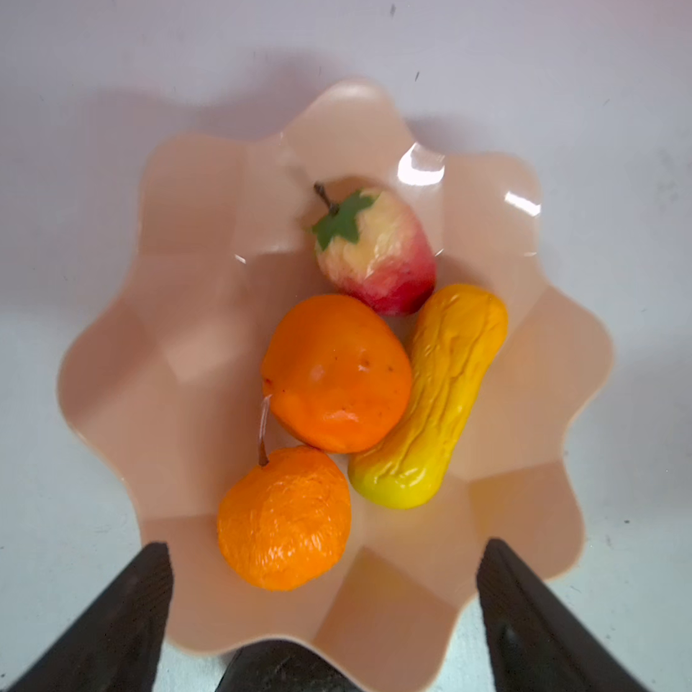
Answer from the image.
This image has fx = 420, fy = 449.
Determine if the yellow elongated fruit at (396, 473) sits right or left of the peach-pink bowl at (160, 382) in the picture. right
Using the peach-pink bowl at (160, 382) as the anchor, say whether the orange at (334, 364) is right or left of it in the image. right
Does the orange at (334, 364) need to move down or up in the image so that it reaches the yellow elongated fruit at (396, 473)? down
